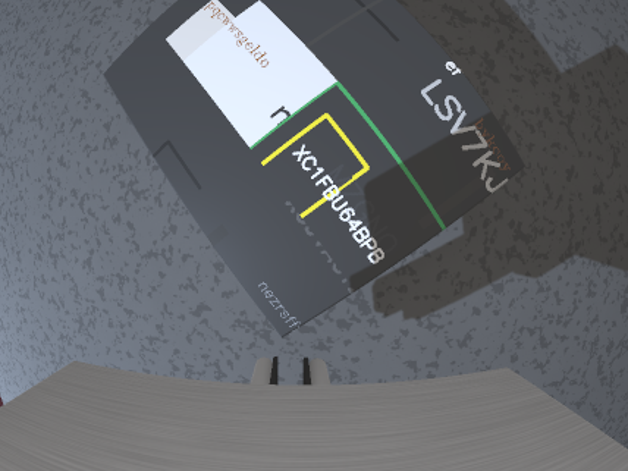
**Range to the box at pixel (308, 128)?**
9.4 centimeters, roughly.

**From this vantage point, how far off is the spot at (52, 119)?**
It's 15.9 centimeters away.

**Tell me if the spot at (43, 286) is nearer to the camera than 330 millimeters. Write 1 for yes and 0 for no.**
1

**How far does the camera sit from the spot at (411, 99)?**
8.9 centimeters from the camera.

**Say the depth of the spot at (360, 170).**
Somewhere near 9.4 centimeters.

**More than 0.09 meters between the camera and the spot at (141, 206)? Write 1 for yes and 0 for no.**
1

